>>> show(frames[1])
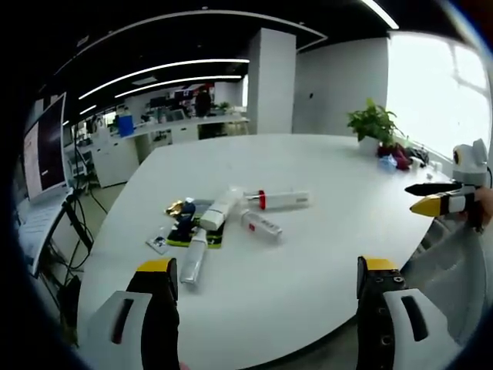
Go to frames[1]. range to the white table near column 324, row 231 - 0.322 m
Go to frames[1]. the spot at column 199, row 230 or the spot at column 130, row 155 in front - The spot at column 199, row 230
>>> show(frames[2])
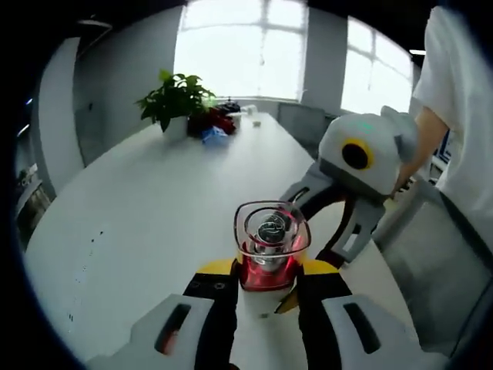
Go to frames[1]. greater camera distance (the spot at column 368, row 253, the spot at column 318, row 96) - The spot at column 318, row 96
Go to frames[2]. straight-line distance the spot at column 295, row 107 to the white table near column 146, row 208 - 1.319 m
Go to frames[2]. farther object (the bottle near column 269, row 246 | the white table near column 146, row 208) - The white table
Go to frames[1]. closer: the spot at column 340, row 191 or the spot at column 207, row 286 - The spot at column 207, row 286
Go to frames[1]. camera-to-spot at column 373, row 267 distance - 0.079 m
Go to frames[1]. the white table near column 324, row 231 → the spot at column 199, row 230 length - 0.252 m
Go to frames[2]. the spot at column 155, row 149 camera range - 0.622 m
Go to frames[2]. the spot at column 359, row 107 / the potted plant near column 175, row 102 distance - 2.448 m
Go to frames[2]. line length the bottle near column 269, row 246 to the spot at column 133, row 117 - 2.642 m
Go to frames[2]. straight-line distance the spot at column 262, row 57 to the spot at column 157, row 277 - 2.298 m
